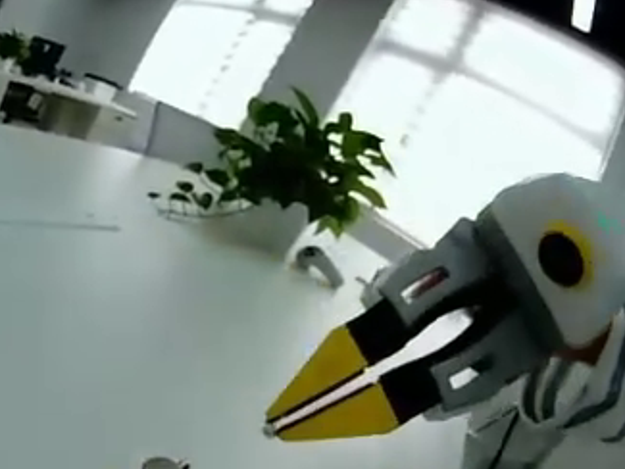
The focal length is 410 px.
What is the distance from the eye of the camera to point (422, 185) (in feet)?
8.230

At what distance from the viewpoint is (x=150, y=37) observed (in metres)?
3.885

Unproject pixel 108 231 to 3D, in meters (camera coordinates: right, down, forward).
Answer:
(-0.286, -0.012, 0.525)

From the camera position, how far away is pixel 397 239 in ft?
8.172

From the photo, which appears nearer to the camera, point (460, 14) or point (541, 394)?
point (541, 394)

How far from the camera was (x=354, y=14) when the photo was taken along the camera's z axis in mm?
2764

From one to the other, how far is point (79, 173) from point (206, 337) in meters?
0.517

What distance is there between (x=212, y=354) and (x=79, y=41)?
587.2 centimetres

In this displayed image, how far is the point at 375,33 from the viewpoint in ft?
8.774

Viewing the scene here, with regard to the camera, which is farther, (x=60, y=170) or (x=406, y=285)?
(x=60, y=170)

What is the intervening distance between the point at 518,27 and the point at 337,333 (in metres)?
2.964

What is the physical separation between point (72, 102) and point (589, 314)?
3734 millimetres

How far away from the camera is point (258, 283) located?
26.00 inches

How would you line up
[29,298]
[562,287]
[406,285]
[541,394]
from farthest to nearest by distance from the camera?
[29,298], [541,394], [406,285], [562,287]

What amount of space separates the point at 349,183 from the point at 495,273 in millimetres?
721

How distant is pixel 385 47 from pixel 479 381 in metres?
2.940

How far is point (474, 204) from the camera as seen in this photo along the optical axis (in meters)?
2.360

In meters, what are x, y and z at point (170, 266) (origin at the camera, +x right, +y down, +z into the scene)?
(-0.192, 0.040, 0.528)

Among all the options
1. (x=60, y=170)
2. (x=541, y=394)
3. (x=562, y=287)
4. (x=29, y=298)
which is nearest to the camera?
(x=562, y=287)

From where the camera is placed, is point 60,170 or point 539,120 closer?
point 60,170

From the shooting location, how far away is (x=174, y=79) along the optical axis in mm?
3644

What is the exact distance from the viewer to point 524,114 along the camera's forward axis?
225.9 centimetres

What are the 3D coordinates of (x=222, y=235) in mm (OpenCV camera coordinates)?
(-184, 0, 819)
